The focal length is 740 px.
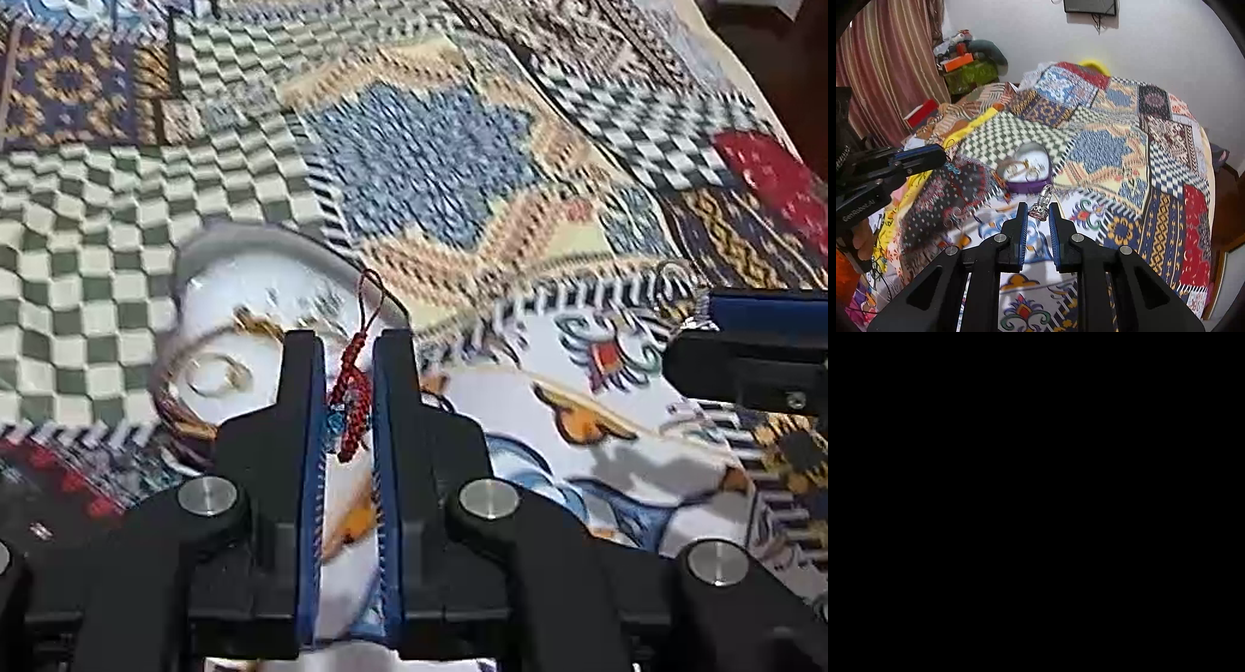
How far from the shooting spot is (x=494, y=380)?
0.928 feet

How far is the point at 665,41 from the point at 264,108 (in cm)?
40.3

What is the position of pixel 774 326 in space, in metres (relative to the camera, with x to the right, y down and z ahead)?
(0.097, 0.001, 0.183)

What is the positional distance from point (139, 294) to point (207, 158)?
0.368 ft

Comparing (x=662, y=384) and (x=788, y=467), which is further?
(x=662, y=384)

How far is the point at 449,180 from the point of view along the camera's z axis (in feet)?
1.259

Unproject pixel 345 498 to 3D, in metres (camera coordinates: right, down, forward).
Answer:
(-0.025, 0.061, 0.271)

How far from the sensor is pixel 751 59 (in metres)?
1.928

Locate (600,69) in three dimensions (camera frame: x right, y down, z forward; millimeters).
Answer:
(151, -204, 543)

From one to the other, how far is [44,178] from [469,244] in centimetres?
22.1

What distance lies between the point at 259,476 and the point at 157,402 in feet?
0.594

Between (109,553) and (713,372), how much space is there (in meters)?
0.145

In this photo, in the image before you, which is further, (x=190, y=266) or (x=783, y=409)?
(x=190, y=266)

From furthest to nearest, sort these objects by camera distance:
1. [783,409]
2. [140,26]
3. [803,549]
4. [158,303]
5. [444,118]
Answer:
[140,26] > [444,118] > [158,303] > [803,549] > [783,409]

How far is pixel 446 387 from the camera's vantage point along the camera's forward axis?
291mm

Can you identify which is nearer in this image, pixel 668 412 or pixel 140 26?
pixel 668 412

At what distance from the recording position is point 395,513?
0.286ft

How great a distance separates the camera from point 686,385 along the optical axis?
0.178 m

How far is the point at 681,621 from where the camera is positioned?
0.234ft

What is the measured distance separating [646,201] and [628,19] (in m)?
0.348

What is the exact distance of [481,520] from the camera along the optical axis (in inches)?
3.29

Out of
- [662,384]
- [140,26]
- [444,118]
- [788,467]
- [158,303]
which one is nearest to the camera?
[788,467]

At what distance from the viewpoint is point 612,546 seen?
83 mm
